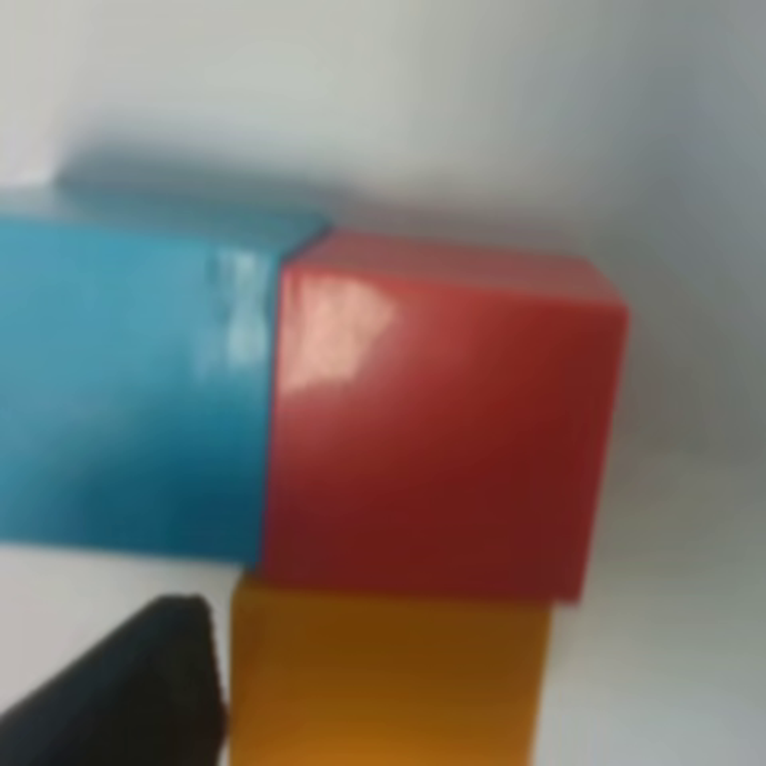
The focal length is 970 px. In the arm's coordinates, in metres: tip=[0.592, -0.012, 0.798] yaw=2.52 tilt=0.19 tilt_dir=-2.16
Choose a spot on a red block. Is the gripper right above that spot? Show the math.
Red block: at (439, 417)
Where the gripper would land: (532, 609)
Gap right in the image ~ -0.011 m
Gap up in the image ~ 0.025 m
Image right, in the arm's axes = (cos(yaw), sin(yaw)) = (cos(2.52), sin(2.52)) = (-0.813, 0.582)
Image up, in the arm's axes = (-sin(yaw), cos(yaw)) = (-0.582, -0.813)
Move = gap right * image right + gap up * image up = -0.011 * (-0.813, 0.582) + 0.025 * (-0.582, -0.813) = (-0.006, -0.027) m
Goal = tip + move = (0.592, -0.012) + (-0.006, -0.027) = (0.586, -0.039) m
Distance to move = sqrt((-0.006)**2 + (-0.027)**2) = 0.028 m
Lined up (within 0.02 m)? 0.028 >= 0.02, so no
